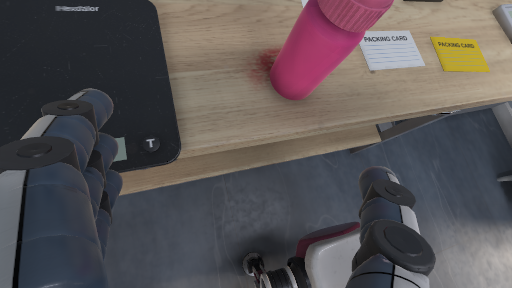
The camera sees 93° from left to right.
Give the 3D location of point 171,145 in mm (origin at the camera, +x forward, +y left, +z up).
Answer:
(265, 92, -2)

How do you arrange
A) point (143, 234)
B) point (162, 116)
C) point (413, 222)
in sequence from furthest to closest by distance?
point (143, 234) → point (162, 116) → point (413, 222)

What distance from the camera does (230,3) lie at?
0.367m

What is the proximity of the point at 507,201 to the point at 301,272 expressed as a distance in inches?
72.10

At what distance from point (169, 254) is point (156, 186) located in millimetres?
353

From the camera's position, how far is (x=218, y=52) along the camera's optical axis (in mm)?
336

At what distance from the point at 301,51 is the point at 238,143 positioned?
0.132 meters

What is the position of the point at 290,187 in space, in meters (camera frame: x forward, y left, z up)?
(1.247, -0.176, -0.222)

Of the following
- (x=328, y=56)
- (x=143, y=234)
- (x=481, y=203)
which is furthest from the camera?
(x=481, y=203)

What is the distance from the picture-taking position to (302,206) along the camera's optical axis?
1.234 m

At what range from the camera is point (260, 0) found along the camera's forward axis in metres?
0.385

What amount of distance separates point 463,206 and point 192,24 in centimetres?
188.2

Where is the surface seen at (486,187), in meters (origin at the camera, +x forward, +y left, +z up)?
(1.606, -1.515, -0.286)

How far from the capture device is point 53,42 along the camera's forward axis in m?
0.264

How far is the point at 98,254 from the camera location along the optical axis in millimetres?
49

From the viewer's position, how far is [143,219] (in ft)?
3.384

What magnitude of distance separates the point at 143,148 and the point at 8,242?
0.227m

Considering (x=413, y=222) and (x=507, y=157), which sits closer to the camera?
(x=413, y=222)

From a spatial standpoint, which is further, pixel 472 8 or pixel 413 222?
pixel 472 8

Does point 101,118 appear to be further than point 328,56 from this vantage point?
No

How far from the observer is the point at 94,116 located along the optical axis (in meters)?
0.098

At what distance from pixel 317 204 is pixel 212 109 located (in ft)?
3.541

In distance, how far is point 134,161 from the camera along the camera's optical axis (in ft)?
0.821
